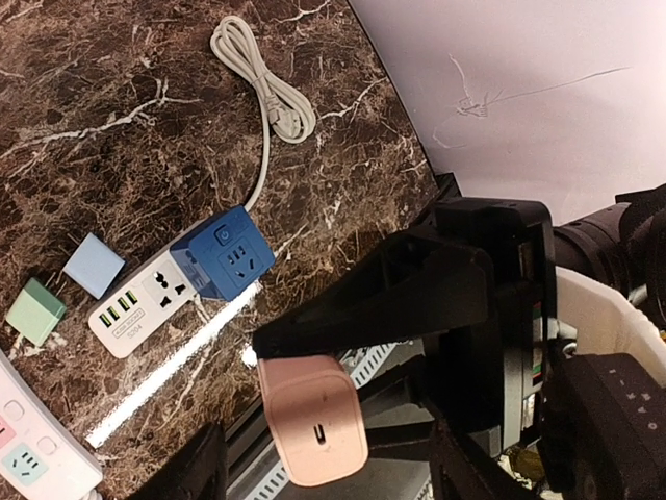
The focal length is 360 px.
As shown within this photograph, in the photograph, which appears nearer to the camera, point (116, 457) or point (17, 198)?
point (17, 198)

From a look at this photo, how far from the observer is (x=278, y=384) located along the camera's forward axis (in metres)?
0.095

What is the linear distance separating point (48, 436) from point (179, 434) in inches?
5.56

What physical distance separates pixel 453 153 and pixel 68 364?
2.345 ft

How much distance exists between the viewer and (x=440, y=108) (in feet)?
2.048

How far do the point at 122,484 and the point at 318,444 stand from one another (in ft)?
1.061

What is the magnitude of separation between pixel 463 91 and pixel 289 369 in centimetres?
63.1

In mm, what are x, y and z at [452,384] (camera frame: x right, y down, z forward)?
(53, 55, 135)

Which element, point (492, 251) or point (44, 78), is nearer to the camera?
point (492, 251)

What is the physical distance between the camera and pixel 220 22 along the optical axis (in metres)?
0.367

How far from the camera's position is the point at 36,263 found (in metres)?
0.244

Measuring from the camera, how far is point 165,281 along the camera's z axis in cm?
29.9

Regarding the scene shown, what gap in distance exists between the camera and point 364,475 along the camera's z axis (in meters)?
0.493

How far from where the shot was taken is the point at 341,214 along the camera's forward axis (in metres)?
0.485

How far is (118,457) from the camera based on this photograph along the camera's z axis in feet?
0.901

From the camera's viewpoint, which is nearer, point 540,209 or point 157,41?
point 540,209

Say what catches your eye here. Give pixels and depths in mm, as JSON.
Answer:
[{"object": "white socket block", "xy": [142, 307], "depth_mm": 283}, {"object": "blue cube", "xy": [230, 250], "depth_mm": 278}, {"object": "pink plug", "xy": [311, 418], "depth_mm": 96}]

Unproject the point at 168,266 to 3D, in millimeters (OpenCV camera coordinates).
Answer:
(-140, 13, 301)
